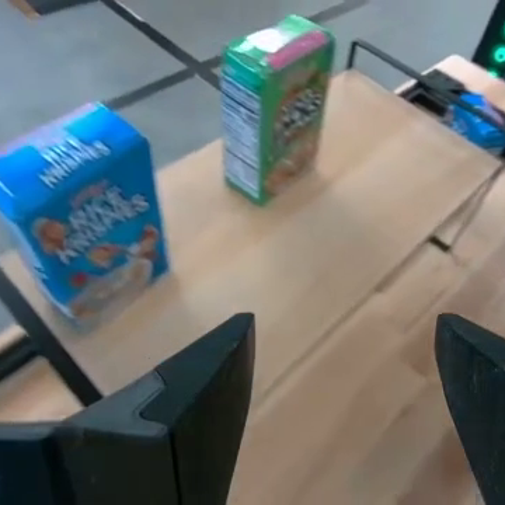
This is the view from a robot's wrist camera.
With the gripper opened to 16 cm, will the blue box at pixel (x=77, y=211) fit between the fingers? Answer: yes
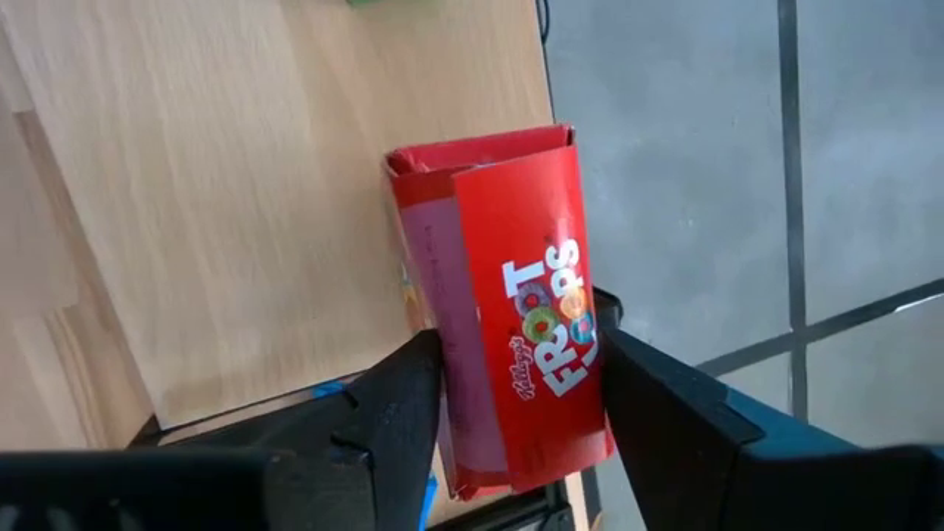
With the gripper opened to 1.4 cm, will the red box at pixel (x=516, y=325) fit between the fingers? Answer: no
